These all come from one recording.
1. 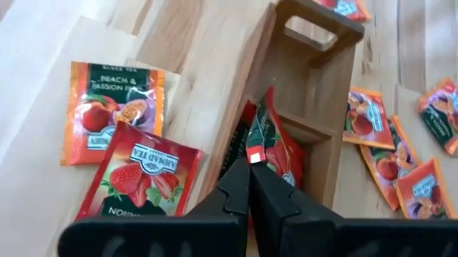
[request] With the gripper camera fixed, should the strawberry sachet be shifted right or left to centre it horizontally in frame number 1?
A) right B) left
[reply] A) right
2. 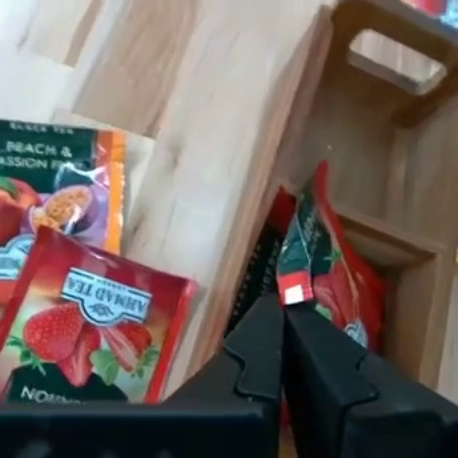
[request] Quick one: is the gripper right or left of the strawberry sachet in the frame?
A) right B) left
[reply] A) right
